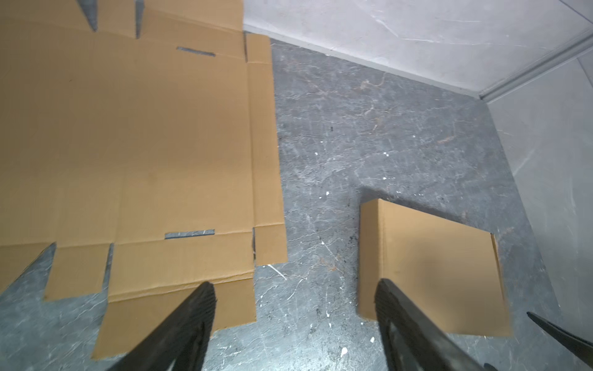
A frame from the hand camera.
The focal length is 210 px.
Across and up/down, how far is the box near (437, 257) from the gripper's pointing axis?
Right: 9.5 in and down: 7.2 in.
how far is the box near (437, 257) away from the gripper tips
About 14.1 in.
